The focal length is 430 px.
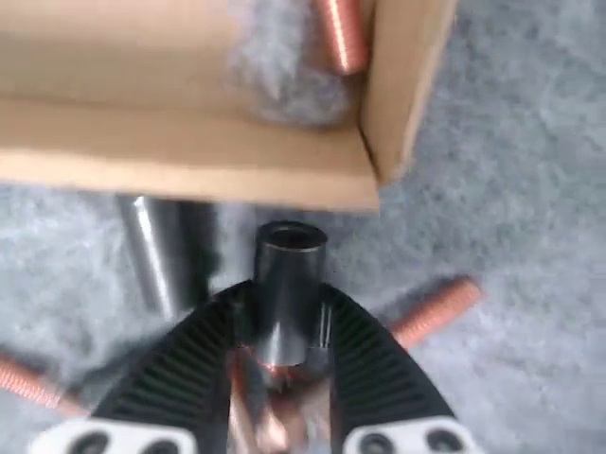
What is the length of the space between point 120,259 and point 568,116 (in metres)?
0.130

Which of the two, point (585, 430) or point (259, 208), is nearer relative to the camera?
point (259, 208)

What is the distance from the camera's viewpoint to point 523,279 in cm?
12.6

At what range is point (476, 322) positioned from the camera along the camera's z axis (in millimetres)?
131

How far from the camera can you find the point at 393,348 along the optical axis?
0.322 ft

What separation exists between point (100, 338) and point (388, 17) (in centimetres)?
12.7

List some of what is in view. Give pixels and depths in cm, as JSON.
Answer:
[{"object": "cardboard box", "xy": [190, 141], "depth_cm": 8.4}, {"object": "dark sleeve", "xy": [289, 269], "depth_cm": 10.6}]

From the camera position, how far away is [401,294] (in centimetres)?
12.9

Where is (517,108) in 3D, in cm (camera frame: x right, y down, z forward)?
(5.2, -3.0, 10.9)

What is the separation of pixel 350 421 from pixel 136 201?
0.071 m

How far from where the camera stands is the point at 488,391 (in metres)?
0.141

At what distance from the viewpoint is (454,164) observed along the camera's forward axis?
114 millimetres

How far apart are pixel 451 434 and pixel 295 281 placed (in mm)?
49

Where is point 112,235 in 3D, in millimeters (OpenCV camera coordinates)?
(-59, 2, 127)

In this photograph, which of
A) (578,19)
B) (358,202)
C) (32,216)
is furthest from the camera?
(32,216)

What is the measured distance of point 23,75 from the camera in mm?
108

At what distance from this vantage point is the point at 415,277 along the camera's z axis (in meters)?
0.127
